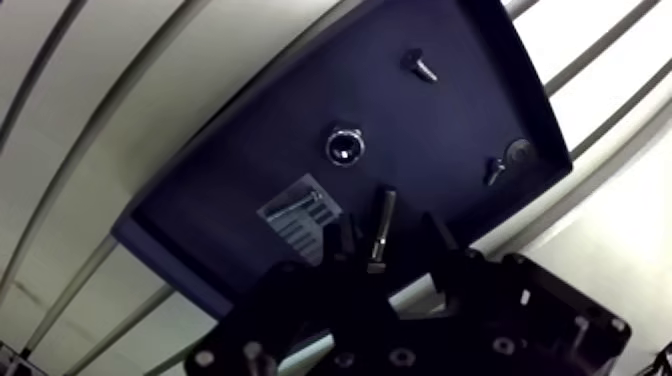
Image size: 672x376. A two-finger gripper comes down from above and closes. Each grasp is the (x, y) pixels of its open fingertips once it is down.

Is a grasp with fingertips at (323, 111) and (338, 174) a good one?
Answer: Yes

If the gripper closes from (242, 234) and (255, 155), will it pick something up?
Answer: No

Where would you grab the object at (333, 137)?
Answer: [[302, 148], [383, 134]]

